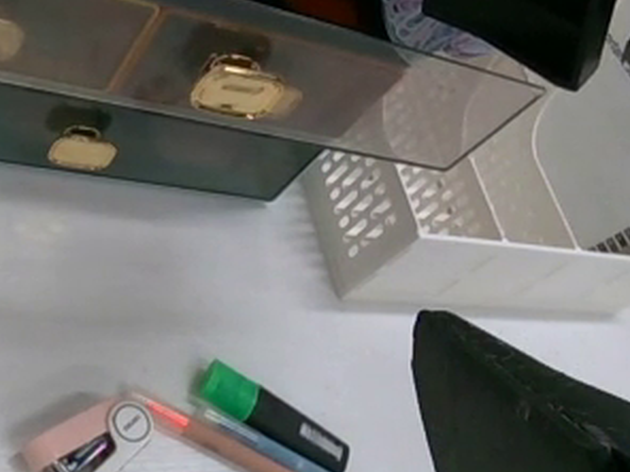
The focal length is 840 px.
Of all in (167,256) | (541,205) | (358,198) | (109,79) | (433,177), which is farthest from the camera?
(433,177)

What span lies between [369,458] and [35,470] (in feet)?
0.752

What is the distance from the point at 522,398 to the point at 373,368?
1.613 ft

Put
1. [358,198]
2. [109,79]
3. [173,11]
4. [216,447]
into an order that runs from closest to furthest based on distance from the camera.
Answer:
[173,11] → [109,79] → [216,447] → [358,198]

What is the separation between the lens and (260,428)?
498 mm

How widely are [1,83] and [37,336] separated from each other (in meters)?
0.141

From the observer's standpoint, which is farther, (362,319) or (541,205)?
(541,205)

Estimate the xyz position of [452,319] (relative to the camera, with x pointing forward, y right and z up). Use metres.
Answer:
(0.138, 0.021, -0.013)

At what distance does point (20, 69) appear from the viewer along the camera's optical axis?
16.41 inches

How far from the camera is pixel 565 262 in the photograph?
2.147ft

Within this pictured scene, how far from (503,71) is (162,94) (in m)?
0.179

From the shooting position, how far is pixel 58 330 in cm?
46.1

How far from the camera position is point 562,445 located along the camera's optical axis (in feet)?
0.307

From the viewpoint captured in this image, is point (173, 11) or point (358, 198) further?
point (358, 198)

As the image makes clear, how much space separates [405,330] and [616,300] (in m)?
0.238

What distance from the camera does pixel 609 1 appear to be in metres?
0.306

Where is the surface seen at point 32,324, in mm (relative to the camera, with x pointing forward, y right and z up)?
(454, -159, -50)

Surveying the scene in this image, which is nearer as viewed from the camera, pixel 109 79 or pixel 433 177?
pixel 109 79

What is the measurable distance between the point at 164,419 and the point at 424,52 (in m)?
0.245

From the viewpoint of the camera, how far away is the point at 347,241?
23.85 inches

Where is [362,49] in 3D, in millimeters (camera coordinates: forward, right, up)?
(366, 20, 80)

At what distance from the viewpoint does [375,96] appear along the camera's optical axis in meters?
0.402

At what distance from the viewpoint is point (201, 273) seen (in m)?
0.545
